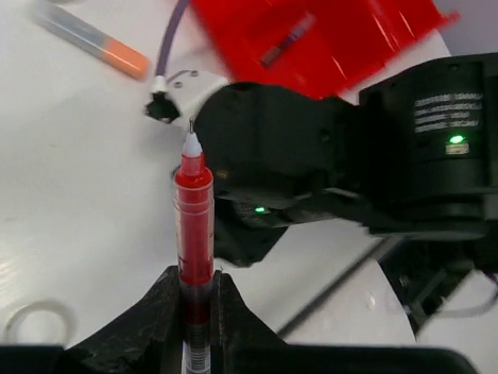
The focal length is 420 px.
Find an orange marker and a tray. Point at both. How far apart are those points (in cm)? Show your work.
Orange marker: pixel (89, 39), depth ≈ 39.6 cm
Tray: pixel (322, 28), depth ≈ 52.8 cm
Offset in the image plane ≈ 26.7 cm
Depth offset = 52.8 - 39.6 = 13.2 cm
Total distance = √(offset in the image plane² + depth offset²) = √(26.7² + 13.2²) = 29.8 cm
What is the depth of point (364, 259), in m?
0.52
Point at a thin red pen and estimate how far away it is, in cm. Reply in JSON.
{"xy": [192, 218], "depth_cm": 10.5}
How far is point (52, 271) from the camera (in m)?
0.37
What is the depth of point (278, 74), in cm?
50.0
